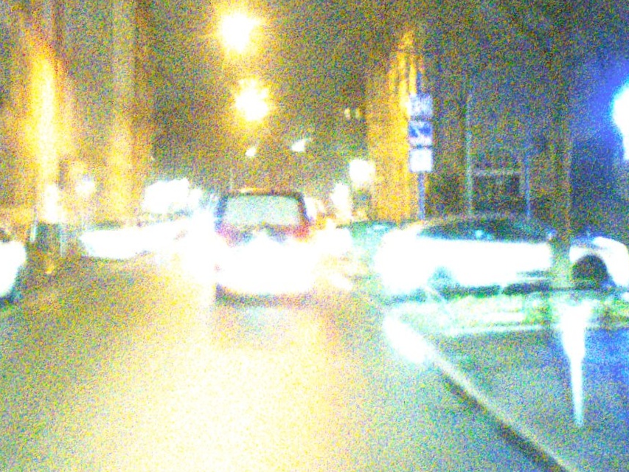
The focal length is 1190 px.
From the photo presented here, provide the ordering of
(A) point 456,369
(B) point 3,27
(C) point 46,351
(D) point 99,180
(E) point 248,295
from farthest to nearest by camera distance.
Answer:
(D) point 99,180 > (B) point 3,27 > (E) point 248,295 > (C) point 46,351 > (A) point 456,369

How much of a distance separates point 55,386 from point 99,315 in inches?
315

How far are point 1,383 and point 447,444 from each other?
15.6 feet

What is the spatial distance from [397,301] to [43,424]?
43.9 feet

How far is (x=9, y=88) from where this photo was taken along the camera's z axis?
4233cm

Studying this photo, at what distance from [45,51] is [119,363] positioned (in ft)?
127

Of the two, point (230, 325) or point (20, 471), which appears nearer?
point (20, 471)

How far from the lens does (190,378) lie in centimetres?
1131

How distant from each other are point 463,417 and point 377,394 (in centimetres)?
115

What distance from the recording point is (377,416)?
9.50 m

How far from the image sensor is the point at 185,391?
10522 mm

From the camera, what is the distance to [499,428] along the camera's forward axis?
9070 mm

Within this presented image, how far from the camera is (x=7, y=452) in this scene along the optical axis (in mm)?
7714

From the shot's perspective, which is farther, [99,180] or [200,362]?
[99,180]

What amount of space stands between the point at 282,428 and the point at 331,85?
58.1 ft

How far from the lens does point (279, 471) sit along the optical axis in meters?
7.36

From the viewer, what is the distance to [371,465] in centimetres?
764

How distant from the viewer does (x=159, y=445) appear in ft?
26.3

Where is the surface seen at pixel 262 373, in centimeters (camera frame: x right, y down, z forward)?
(-52, 131, 1192)

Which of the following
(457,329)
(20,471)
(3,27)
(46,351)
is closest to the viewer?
(20,471)

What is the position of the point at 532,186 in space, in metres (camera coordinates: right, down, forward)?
(7.76, -1.66, 42.67)

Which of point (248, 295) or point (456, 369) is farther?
point (248, 295)

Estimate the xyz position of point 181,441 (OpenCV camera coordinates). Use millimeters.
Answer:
(-916, 1346, 8204)
